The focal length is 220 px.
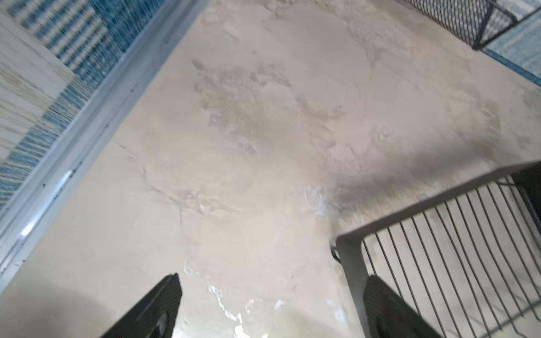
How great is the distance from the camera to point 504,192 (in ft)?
1.008

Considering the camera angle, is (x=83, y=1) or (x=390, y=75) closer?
(x=83, y=1)

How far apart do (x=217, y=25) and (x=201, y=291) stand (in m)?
0.317

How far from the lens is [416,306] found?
0.255 meters

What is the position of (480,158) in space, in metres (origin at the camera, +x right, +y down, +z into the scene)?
(0.311, -0.015, 0.319)

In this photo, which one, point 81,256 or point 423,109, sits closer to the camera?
point 81,256

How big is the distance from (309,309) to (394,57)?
14.05 inches

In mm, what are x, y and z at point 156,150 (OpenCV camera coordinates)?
(-135, -20, 256)

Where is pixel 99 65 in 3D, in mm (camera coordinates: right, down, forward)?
(-236, -133, 294)

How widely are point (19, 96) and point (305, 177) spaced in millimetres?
321

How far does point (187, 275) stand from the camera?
236mm

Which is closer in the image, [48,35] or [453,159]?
[48,35]

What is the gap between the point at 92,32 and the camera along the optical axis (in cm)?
26.2

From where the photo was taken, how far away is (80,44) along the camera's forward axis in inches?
10.09

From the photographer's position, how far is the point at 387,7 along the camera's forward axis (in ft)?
1.157

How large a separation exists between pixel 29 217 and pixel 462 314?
0.504 m

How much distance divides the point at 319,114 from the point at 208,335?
0.275 meters

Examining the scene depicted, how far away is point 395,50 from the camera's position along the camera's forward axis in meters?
0.337

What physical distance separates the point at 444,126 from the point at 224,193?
0.334 m

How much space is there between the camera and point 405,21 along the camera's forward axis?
0.353 meters

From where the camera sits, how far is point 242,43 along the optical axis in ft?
0.981
